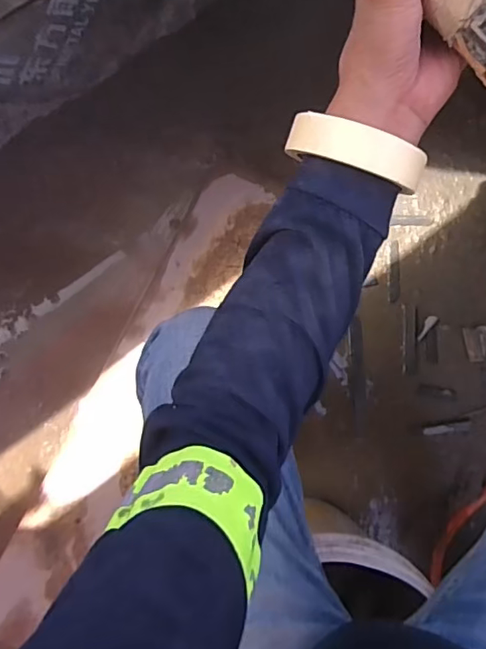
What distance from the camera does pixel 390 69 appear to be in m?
0.282

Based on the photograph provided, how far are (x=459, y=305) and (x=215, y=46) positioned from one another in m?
0.701

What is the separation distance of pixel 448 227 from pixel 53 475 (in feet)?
2.766

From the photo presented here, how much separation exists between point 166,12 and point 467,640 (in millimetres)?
1008

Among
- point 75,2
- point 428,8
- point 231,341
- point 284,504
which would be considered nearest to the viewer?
point 428,8

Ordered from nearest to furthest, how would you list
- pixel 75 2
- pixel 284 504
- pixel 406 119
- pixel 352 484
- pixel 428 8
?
pixel 428 8, pixel 406 119, pixel 284 504, pixel 75 2, pixel 352 484

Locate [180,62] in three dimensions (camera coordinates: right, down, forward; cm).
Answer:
(-12.2, -51.7, 99.8)

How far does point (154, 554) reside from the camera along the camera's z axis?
26.4cm

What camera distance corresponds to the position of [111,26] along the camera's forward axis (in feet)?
2.809

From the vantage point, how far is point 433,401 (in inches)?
37.97

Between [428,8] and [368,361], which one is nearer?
[428,8]

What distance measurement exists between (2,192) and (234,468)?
0.841 m

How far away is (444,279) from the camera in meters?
0.981

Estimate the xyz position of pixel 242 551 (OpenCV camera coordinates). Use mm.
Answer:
(1, 117, 293)

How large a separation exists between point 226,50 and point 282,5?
0.145m

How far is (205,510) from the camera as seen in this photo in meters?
0.290

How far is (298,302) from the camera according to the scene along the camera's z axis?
33.2 centimetres

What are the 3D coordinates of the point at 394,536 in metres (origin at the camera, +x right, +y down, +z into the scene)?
(0.262, 0.358, 0.939)

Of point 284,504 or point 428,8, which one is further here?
point 284,504

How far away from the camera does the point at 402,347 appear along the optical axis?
964 millimetres

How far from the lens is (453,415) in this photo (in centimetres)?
96.3

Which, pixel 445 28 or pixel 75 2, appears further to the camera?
pixel 75 2

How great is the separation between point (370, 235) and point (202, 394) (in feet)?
0.486
